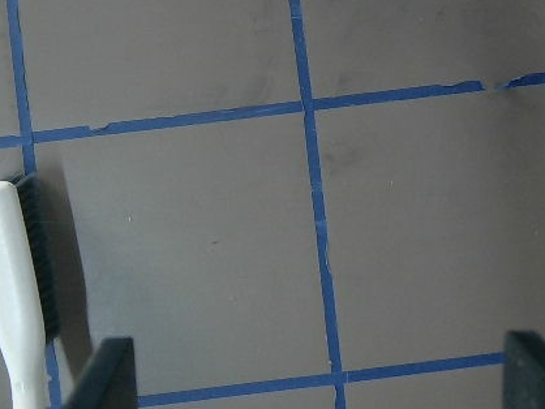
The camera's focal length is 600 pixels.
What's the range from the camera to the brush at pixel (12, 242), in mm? Maybe 470 millimeters.
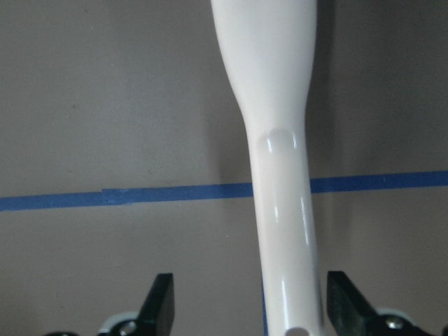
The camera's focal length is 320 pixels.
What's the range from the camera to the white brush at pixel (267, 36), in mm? Maybe 115 millimeters.
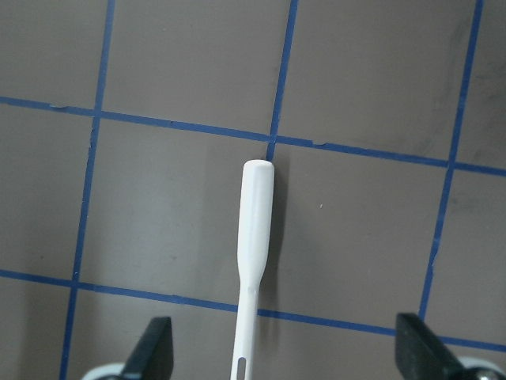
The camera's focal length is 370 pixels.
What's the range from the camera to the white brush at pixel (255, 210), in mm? Maybe 446 millimeters.
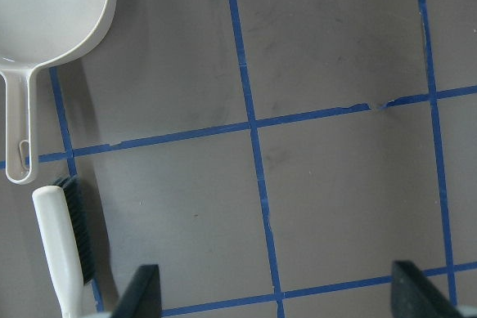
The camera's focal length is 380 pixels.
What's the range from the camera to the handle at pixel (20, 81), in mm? Maybe 439 millimeters.
